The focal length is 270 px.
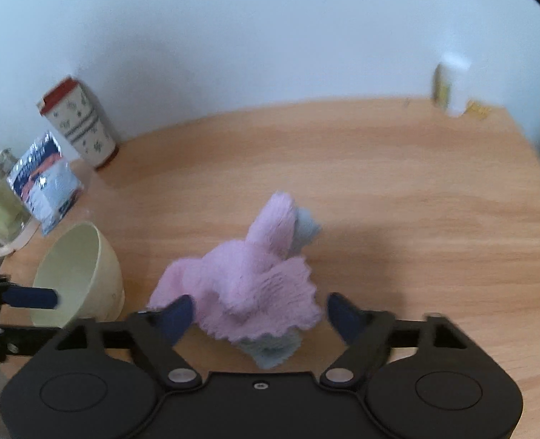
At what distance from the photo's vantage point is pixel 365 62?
0.27 meters

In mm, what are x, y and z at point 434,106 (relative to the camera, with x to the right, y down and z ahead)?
(199, -140, 255)

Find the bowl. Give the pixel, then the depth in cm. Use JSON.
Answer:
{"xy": [82, 272], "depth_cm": 22.3}

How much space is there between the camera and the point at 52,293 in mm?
178

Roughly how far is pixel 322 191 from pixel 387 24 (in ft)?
0.71

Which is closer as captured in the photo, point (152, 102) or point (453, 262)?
point (453, 262)

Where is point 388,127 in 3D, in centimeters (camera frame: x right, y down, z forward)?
(12.5, -9.9, 25.0)

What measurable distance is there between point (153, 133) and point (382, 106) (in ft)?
1.12

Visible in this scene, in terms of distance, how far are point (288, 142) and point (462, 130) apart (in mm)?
199

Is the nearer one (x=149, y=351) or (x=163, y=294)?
(x=149, y=351)

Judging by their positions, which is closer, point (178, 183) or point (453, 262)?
point (453, 262)

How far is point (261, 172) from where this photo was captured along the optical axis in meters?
0.26

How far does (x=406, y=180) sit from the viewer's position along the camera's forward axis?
0.670 ft

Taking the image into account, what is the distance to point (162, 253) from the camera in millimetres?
228

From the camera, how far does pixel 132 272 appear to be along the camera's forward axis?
0.23m

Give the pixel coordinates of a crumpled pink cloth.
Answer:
(254, 283)

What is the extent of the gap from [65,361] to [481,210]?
0.857ft

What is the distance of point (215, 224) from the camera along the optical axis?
0.23m

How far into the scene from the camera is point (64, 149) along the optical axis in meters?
0.46
